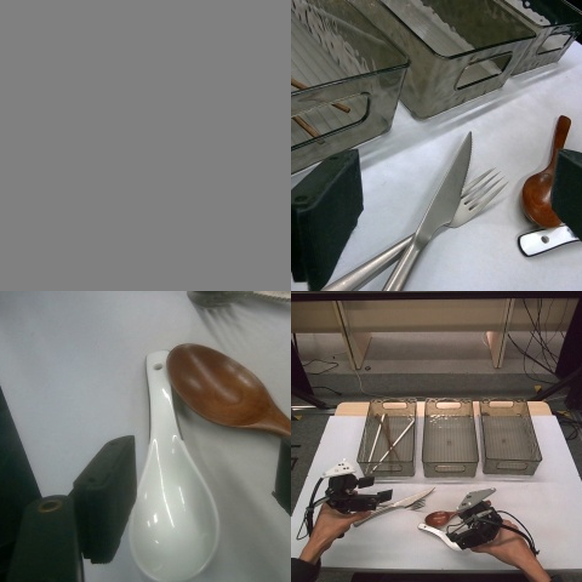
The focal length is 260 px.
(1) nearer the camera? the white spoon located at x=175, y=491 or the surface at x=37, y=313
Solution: white spoon located at x=175, y=491
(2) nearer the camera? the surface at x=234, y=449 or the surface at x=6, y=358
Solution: surface at x=234, y=449
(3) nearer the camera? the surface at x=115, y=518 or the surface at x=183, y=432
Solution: surface at x=115, y=518
